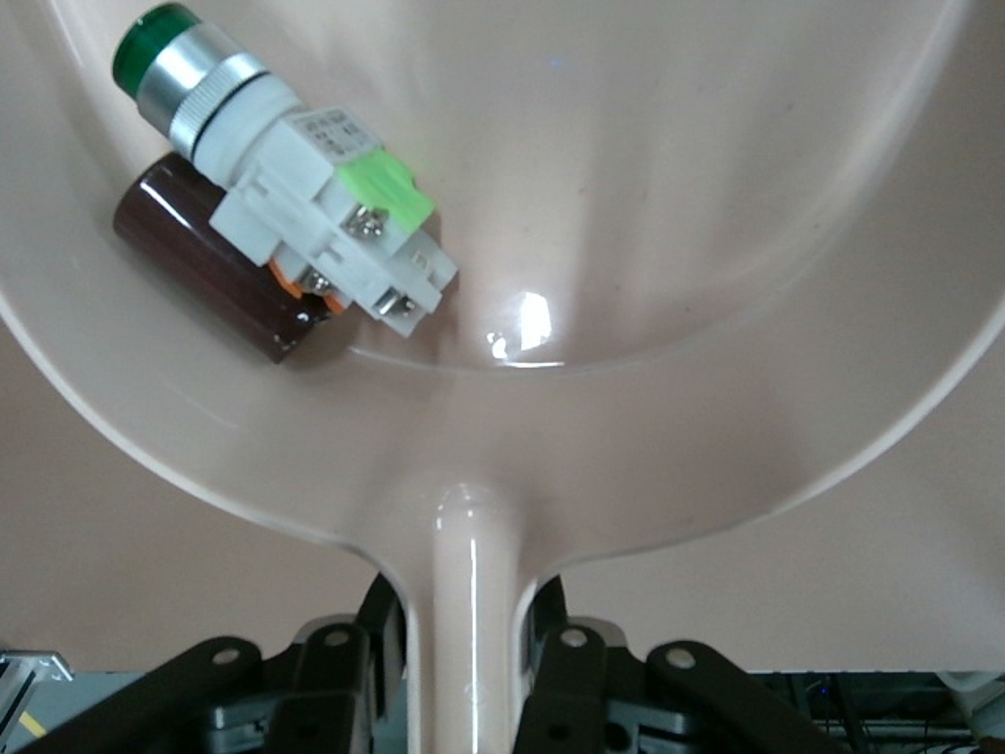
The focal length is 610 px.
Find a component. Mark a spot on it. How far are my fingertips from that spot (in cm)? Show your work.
Where the fingertips would meet: pixel (469, 613), depth ≈ 16.4 cm
Component: pixel (322, 208), depth ≈ 14.5 cm
Forward = object depth - fingertip depth = 14.5 - 16.4 = -1.9 cm
Right of the fingertips ≈ -3.4 cm
Down from the fingertips ≈ -10.4 cm
Straight-line distance = sqrt(forward^2 + right^2 + down^2) = sqrt((-1.9)^2 + (-3.4)^2 + (-10.4)^2) = 11.1 cm
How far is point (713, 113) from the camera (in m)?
0.149
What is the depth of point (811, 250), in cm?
15.7
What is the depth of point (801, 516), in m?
0.495
